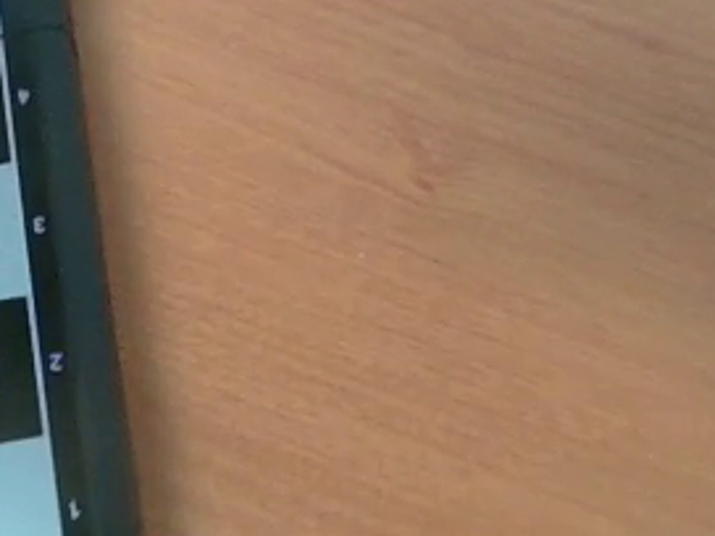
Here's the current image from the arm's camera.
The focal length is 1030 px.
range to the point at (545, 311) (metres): 0.241
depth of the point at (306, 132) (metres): 0.250
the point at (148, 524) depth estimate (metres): 0.230
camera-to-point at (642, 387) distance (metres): 0.238
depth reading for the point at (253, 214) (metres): 0.246
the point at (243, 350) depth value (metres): 0.239
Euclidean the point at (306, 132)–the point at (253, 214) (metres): 0.024
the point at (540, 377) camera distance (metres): 0.238
